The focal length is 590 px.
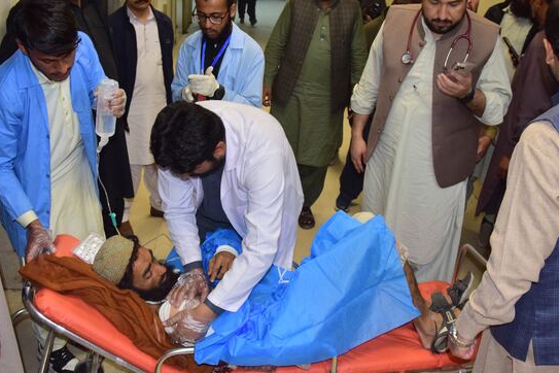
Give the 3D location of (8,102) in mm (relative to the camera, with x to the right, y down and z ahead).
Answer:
(-966, -299, 2123)

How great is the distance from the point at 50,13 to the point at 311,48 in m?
1.88

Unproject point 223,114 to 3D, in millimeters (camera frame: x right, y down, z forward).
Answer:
(-191, -246, 2046)

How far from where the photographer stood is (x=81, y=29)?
272 centimetres

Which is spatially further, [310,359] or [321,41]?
[321,41]

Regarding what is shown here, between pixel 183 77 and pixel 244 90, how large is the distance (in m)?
0.37

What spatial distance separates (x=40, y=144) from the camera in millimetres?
2208

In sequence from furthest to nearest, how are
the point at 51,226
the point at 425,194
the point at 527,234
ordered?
the point at 425,194, the point at 51,226, the point at 527,234

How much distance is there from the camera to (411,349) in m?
2.16

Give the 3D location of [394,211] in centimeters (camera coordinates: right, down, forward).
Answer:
(56, 12, 288)

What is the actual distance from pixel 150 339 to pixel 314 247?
682 mm

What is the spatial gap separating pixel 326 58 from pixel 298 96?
0.30 meters

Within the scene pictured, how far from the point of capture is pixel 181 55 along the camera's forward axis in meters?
3.09

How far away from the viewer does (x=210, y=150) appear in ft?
6.09

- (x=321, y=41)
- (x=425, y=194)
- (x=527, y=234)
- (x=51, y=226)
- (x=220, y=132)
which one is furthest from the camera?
(x=321, y=41)

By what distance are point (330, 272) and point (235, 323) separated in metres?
0.37

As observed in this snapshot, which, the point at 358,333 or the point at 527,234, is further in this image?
the point at 358,333

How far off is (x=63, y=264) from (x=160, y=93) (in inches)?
66.4

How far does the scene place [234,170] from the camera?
204cm

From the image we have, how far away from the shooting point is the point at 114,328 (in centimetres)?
202

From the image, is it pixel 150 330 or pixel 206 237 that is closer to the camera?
pixel 150 330

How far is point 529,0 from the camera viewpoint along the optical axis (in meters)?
3.67

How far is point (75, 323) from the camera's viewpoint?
1912mm
